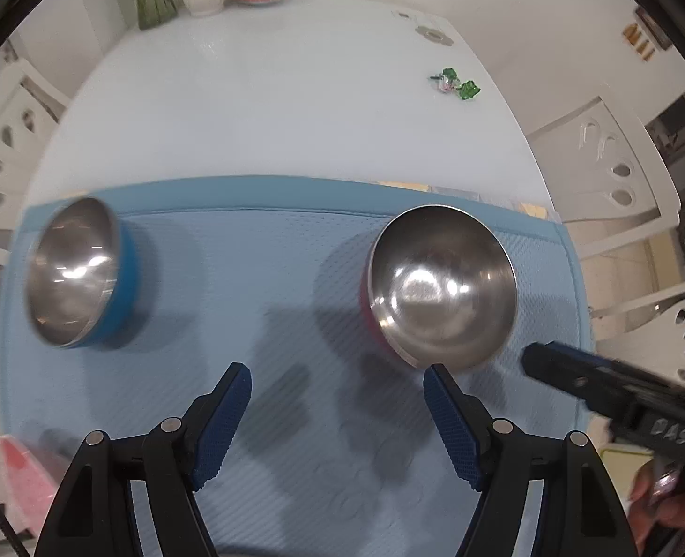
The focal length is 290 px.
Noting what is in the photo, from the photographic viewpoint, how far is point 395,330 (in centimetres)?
19.6

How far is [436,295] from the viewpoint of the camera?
207mm

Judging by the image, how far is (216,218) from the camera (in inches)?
8.29

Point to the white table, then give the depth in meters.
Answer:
(267, 104), 0.256 meters

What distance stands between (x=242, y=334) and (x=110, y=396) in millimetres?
129

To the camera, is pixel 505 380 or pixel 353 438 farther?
pixel 505 380

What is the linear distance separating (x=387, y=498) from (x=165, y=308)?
225 mm

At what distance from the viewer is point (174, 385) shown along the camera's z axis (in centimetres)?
17.3

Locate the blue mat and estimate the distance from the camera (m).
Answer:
[263, 268], 0.207 m

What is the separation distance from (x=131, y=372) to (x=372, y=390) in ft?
0.606

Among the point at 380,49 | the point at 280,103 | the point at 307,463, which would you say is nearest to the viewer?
the point at 307,463

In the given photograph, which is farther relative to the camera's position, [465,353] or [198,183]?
[198,183]

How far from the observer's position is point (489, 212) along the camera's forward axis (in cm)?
26.2

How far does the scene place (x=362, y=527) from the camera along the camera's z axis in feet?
0.535

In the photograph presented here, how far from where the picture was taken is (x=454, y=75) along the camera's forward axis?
32.4 centimetres

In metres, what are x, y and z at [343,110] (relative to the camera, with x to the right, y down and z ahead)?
(0.002, -0.179, 0.270)

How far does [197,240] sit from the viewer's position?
20.3 centimetres

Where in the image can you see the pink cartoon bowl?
(25, 477)

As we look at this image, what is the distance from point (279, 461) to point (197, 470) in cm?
13.9

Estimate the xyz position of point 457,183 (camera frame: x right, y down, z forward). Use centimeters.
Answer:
(11.8, -9.8, 26.8)
